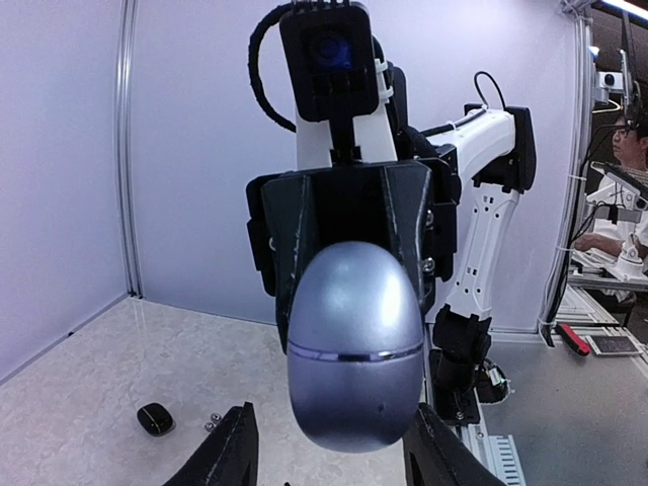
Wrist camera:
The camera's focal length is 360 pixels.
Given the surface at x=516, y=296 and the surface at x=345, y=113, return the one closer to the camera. It looks like the surface at x=345, y=113 is nearer.
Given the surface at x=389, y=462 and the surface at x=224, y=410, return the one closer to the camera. It looks like the surface at x=389, y=462 is nearer.
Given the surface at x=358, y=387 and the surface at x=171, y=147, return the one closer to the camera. It looks like the surface at x=358, y=387 is nearer.
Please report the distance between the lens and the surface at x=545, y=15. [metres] I'd estimate 0.528 m.
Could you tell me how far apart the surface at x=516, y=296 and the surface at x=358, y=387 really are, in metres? Best guess: 0.771 m.
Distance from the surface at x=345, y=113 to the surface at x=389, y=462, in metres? Straight line: 0.435 m.
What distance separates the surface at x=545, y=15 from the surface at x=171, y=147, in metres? Somewhere around 0.867 m.
